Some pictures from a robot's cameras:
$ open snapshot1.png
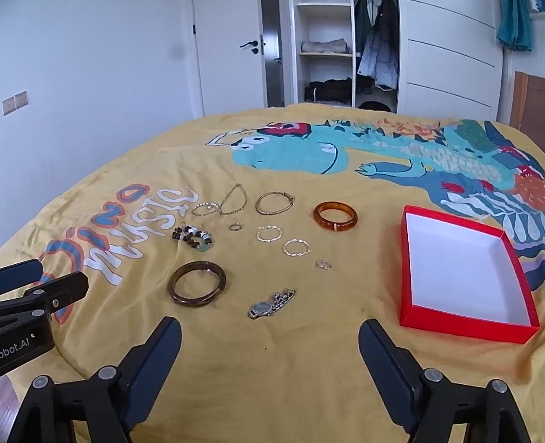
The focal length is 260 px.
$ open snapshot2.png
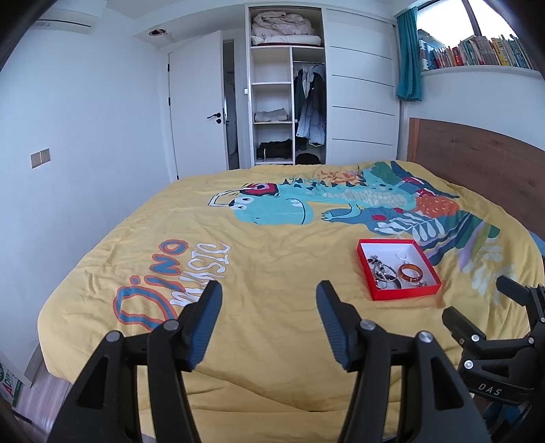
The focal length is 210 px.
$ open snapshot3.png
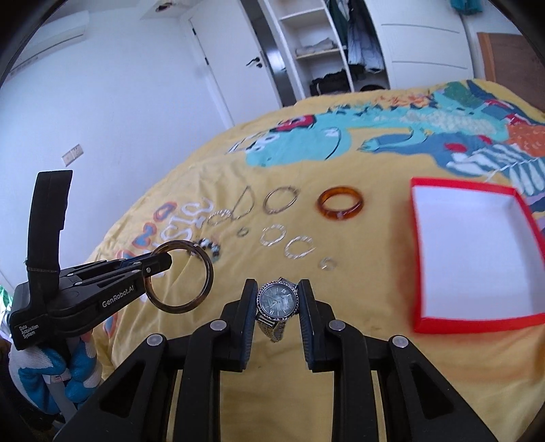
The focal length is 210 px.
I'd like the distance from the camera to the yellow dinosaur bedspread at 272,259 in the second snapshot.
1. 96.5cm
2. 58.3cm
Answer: 2
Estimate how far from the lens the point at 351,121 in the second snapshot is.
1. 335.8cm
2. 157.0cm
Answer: 2
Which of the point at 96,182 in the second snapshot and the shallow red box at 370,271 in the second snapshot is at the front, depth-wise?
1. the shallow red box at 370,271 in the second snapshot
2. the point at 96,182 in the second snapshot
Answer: 1
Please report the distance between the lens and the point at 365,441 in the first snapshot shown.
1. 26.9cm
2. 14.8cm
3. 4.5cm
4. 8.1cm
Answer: 2
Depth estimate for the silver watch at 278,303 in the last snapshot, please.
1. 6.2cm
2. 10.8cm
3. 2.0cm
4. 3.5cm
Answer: 2
